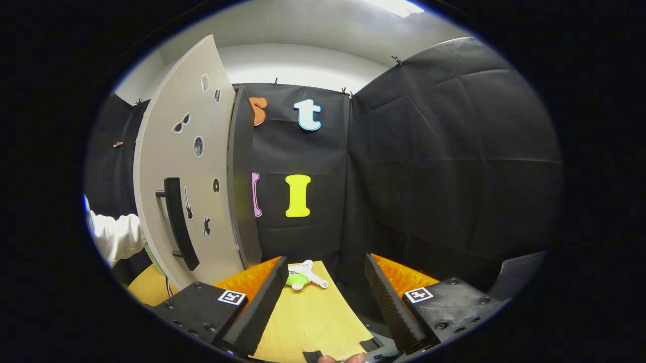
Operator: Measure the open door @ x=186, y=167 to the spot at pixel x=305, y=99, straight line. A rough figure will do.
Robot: Roughly 0.94 metres
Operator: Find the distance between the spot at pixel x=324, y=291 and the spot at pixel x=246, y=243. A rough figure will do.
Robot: Roughly 0.42 metres
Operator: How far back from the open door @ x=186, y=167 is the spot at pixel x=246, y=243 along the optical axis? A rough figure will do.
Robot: Roughly 0.27 metres
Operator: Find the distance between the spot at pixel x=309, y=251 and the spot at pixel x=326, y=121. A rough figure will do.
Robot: Roughly 0.98 metres
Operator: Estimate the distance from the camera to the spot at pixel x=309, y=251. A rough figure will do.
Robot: Roughly 1.00 metres
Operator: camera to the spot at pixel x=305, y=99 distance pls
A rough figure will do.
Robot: Roughly 0.91 metres
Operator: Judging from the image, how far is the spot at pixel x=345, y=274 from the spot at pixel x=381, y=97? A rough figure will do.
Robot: Roughly 1.30 metres
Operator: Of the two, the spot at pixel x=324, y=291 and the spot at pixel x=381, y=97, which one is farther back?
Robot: The spot at pixel x=381, y=97
